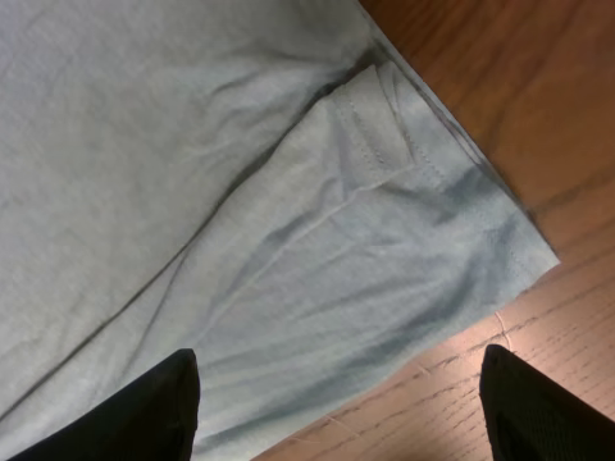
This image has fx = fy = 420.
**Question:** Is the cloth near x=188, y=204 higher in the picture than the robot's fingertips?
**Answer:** Yes.

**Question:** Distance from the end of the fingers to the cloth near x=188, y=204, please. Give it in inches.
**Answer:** 6.1 inches.

